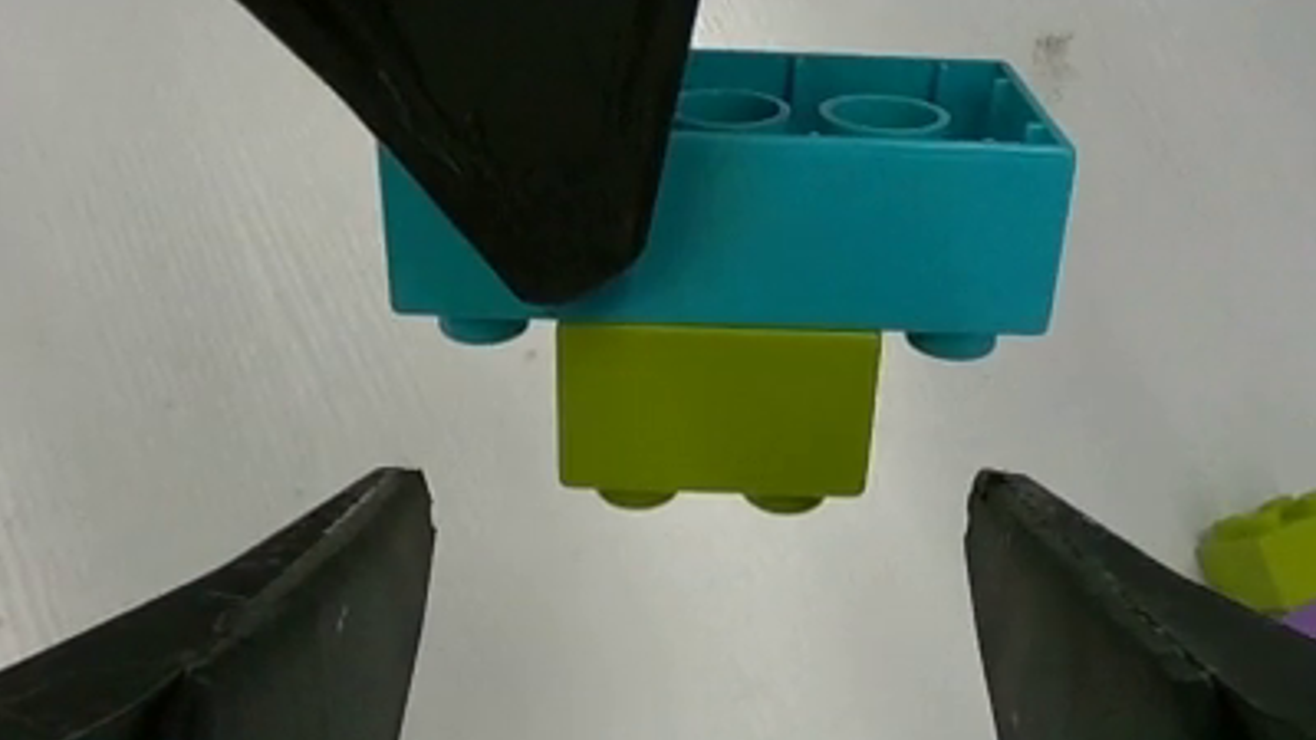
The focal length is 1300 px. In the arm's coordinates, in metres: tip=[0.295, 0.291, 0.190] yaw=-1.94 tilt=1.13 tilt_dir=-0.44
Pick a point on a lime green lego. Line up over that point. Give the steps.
Lime green lego: pixel (758, 412)
Spot straight below the gripper: (692, 498)
Gap right in the picture ≈ 0.003 m
Gap up in the picture ≈ 0.006 m
Picture right, in the arm's axes = (cos(yaw), sin(yaw)) = (cos(-1.94), sin(-1.94)) = (-0.361, -0.933)
Picture up, in the arm's axes = (-sin(yaw), cos(yaw)) = (0.933, -0.361)
Move = gap right × picture right + gap up × picture up = 0.003 × (-0.361, -0.933) + 0.006 × (0.933, -0.361) = (0.005, -0.005) m
Goal = tip + move = (0.295, 0.291) + (0.005, -0.005) = (0.300, 0.286) m
Distance to move = √(0.005² + (-0.005)²) = 0.007 m
Lined up before the move (within 0.02 m)? 0.007 < 0.02, so yes
